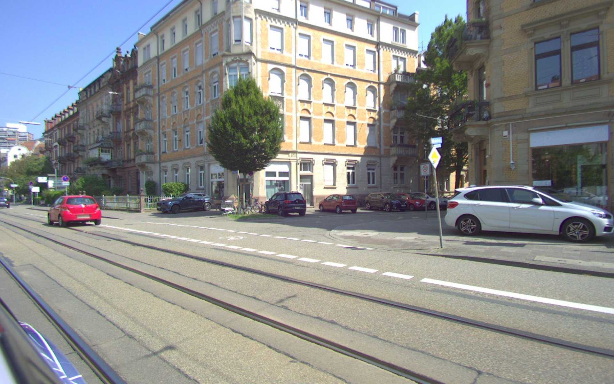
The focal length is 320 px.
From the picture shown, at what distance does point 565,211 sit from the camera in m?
8.69

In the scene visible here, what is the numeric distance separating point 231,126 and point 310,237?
11.3 m

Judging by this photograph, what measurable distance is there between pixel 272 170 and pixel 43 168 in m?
57.9

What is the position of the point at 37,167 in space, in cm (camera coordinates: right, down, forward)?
(-5020, -424, 6054)

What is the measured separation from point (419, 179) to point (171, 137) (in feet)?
90.5

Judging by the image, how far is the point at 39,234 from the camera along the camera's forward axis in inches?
494

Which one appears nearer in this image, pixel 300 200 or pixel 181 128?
pixel 300 200

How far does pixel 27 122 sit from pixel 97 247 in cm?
3203

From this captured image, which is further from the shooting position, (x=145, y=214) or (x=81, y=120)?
(x=81, y=120)

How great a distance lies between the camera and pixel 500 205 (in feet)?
31.5

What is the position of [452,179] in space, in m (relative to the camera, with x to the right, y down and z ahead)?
(18.17, -1.35, 38.44)

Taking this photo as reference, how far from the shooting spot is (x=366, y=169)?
3249 centimetres

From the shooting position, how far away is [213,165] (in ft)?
96.1

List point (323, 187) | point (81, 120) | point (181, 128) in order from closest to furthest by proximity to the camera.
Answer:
point (323, 187) → point (181, 128) → point (81, 120)

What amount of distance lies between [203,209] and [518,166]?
21.2 meters

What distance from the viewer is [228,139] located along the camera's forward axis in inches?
777

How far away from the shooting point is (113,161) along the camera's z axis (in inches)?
1798

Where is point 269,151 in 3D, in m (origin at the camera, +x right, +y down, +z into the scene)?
(-2.16, -2.48, 20.73)

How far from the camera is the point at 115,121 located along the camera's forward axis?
45.3 meters

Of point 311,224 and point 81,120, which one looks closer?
point 311,224

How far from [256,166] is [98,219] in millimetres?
9554

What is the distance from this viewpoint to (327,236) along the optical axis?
1159 cm

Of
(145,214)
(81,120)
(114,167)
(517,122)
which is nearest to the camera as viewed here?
(517,122)
